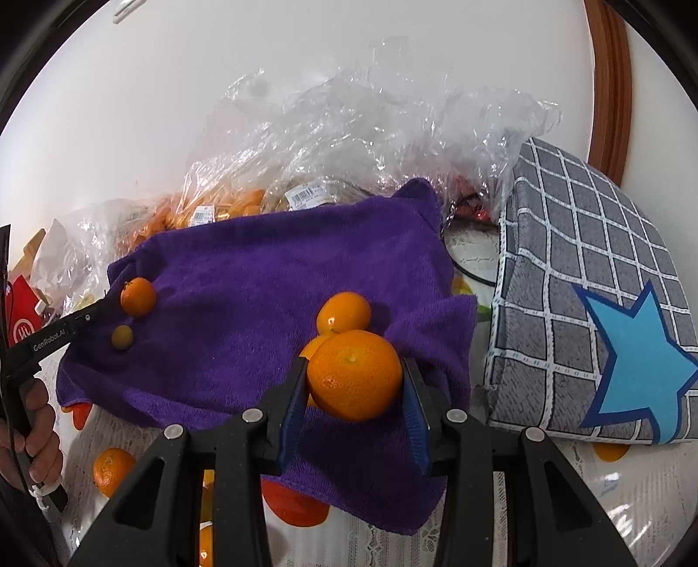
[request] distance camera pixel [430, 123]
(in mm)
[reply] About 204 mm from the camera.
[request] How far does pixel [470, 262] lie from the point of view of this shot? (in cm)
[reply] It's roughly 23 cm from the lens.
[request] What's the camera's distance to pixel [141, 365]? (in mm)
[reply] Estimated at 175 mm.
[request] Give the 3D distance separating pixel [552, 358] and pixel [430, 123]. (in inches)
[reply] Looks like 9 in.
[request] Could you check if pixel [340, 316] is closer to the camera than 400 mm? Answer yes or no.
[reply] Yes
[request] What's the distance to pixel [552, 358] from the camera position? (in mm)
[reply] Close to 126 mm.
